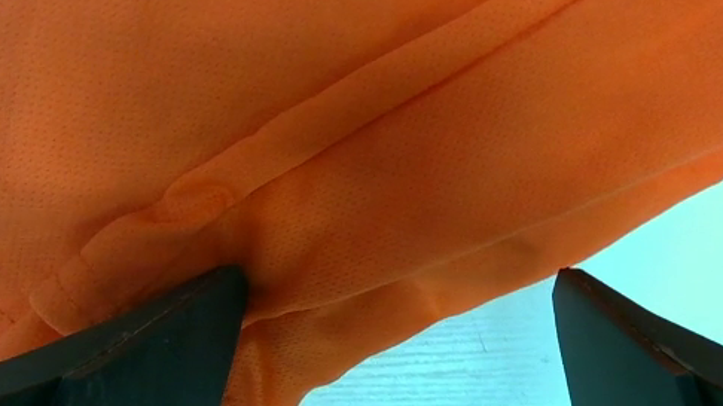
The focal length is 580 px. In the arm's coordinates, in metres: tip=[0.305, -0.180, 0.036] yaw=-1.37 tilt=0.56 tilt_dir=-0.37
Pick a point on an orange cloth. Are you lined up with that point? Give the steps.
Orange cloth: pixel (386, 78)
Going straight down, the gripper lands at: (396, 279)
Offset right in the picture ≈ 0.000 m
Offset up in the picture ≈ 0.050 m
Picture right, in the arm's axes = (cos(yaw), sin(yaw)) = (cos(-1.37), sin(-1.37)) = (0.199, -0.980)
Picture up, in the arm's axes = (-sin(yaw), cos(yaw)) = (0.980, 0.199)
Move = offset right × picture right + offset up × picture up = 0.000 × (0.199, -0.980) + 0.050 × (0.980, 0.199) = (0.049, 0.010) m
Target = tip + move = (0.305, -0.180) + (0.049, 0.010) = (0.354, -0.170) m
Distance to move = √(0.049² + 0.010²) = 0.050 m
Lined up (within 0.02 m)? 0.050 ≥ 0.02, so no
